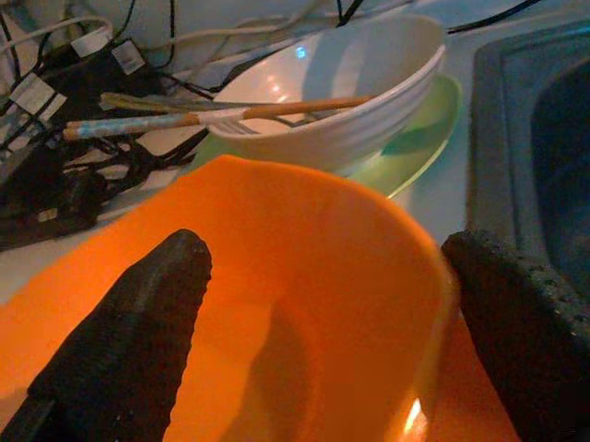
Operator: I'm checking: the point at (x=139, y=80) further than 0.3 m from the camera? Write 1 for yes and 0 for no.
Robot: 1
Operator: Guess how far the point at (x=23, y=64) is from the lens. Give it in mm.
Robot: I'd say 535 mm.
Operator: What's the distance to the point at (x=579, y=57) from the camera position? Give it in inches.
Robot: Somewhere near 10.5 in.
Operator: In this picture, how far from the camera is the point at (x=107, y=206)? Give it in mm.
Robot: 376 mm.
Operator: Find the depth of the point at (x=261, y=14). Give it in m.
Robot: Estimated at 0.431 m.
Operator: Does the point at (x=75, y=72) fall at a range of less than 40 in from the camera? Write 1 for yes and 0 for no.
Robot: 1
